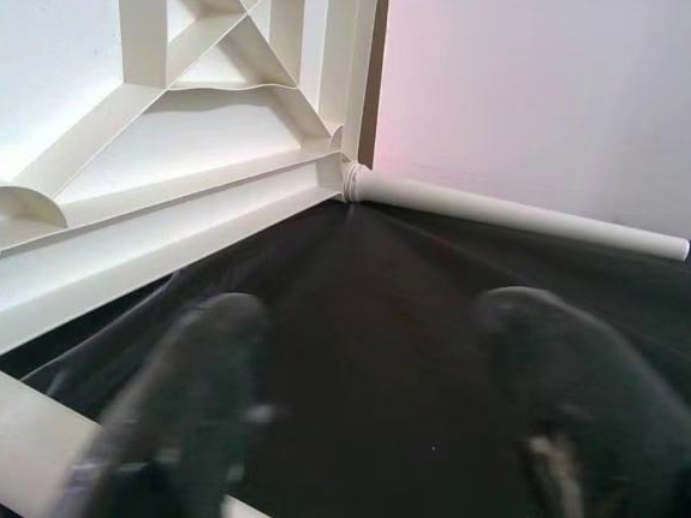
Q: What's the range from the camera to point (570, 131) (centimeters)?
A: 64.4 centimeters
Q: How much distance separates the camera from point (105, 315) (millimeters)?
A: 294 millimeters
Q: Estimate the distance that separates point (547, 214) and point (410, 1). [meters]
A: 0.345 meters
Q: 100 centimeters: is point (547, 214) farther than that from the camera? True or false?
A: false
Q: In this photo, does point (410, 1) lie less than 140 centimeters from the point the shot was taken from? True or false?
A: true
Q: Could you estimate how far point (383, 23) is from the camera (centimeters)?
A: 66.2 centimeters
